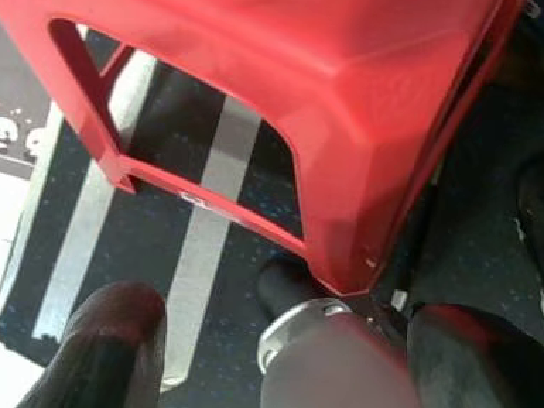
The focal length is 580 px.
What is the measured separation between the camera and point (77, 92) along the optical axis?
43.6cm

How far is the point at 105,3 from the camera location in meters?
0.261

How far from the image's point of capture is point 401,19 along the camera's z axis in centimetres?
22.7

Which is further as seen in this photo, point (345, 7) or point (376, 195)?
point (376, 195)

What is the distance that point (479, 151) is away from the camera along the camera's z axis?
676 millimetres

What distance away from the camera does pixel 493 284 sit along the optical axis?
66.5 centimetres

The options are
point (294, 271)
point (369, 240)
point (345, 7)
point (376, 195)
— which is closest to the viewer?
point (345, 7)

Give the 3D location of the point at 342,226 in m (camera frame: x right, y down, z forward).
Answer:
(0.049, 0.016, 0.408)

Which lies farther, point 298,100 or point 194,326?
point 194,326

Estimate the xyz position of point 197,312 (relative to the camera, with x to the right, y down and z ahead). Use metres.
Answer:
(-0.091, 0.131, 0.684)

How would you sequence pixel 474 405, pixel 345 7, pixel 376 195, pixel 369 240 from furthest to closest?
pixel 369 240 → pixel 376 195 → pixel 345 7 → pixel 474 405

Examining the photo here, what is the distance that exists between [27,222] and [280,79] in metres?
0.547

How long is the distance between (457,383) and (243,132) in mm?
631

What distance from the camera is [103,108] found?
1.654 feet

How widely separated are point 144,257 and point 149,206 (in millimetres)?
61

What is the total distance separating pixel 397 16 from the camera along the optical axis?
0.226 meters

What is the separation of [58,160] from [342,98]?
0.537m

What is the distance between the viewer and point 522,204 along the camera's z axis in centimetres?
65.5

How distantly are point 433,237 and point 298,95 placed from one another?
464 mm

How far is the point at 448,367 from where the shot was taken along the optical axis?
8.3 cm

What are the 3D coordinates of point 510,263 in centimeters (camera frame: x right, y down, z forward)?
(27.0, 6.8, 66.5)

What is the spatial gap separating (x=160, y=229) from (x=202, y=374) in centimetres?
18.4
